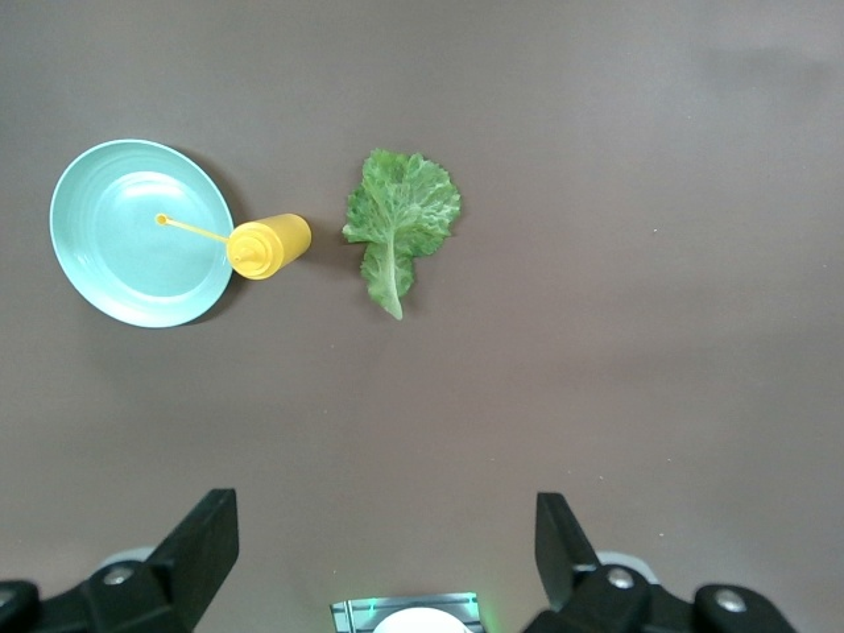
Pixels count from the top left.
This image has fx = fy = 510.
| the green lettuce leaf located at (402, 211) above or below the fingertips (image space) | above |
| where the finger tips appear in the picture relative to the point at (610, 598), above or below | above |
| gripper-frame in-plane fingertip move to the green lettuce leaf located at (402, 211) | left by 1cm, up by 13cm |
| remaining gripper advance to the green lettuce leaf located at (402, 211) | 39cm |
